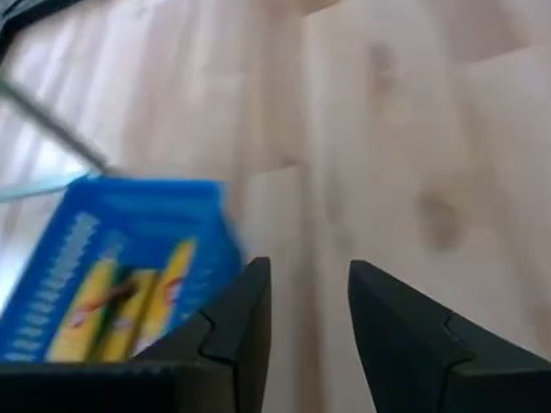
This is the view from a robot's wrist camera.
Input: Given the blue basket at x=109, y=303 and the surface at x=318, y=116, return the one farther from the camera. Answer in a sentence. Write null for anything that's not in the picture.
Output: That would be the surface at x=318, y=116.
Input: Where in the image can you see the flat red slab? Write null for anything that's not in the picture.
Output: null
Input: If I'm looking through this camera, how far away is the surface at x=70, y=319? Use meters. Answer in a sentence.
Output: The depth is 0.227 meters.
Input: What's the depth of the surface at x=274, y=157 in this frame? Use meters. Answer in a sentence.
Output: I'd estimate 0.272 meters.
